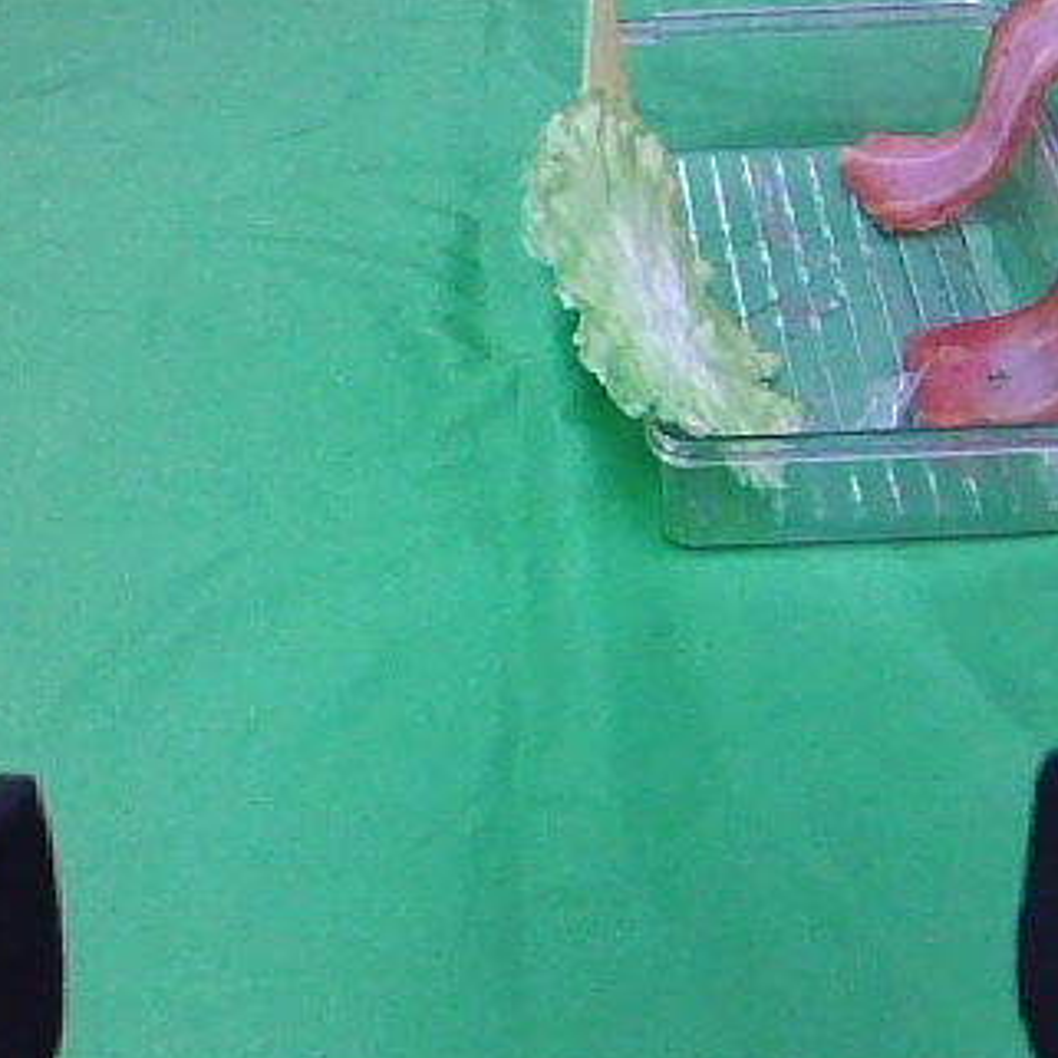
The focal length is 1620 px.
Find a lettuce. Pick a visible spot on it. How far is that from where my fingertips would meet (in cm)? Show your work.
Where the fingertips would meet: at (528, 875), depth ≈ 12.1 cm
Lettuce: at (657, 341), depth ≈ 42.4 cm
Forward = object depth - fingertip depth = 42.4 - 12.1 = 30.3 cm
Right of the fingertips ≈ 3.4 cm
Down from the fingertips ≈ -6.0 cm
Straight-line distance = √(forward² + right² + down²) = √(30.3² + 3.4² + (-6.0)²) = 31.1 cm
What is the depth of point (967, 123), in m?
0.527
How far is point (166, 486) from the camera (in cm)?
46.7
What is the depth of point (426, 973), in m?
0.371
